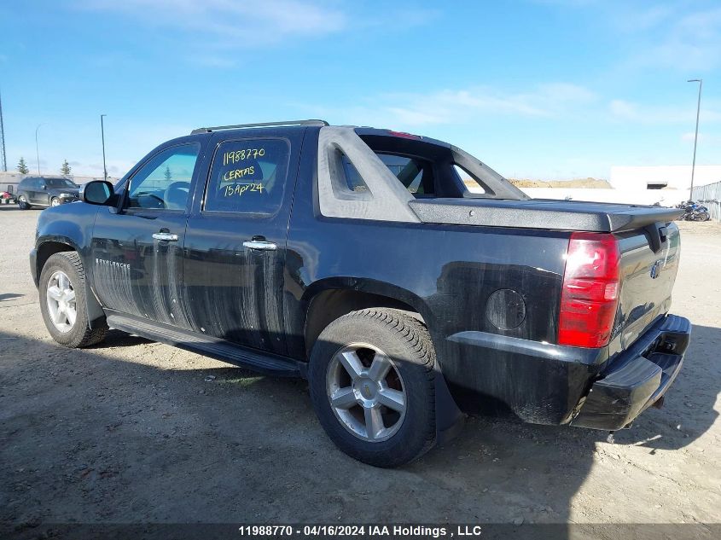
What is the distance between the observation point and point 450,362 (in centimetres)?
268

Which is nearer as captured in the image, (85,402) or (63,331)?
(85,402)

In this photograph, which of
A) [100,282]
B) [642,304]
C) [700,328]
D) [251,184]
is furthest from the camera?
[700,328]

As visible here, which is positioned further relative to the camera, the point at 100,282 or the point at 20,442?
the point at 100,282

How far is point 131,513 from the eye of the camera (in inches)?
101

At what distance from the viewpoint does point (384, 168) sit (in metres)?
3.07

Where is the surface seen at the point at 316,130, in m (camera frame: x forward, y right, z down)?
(3.40, -0.27, -0.86)

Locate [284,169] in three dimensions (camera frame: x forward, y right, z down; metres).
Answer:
(3.43, -0.47, -0.63)

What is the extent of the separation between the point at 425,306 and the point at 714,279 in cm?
880

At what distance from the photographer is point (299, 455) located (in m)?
3.14

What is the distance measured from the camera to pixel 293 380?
4371 millimetres

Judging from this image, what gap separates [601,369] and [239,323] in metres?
2.15

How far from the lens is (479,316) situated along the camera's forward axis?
2.54 metres

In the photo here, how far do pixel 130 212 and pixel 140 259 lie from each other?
1.46 feet

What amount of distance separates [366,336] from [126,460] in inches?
59.1

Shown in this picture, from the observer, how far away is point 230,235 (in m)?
3.49

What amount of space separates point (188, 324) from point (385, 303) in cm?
160

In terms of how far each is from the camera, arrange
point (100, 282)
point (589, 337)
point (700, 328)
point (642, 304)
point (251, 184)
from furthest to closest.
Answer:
point (700, 328), point (100, 282), point (251, 184), point (642, 304), point (589, 337)

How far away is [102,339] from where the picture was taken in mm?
5035

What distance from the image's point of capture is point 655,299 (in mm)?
3057

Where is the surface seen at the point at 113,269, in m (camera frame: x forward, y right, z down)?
(4.32, -1.94, -0.01)

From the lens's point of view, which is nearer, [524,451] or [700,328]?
[524,451]

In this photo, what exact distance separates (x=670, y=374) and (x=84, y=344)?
15.0 feet
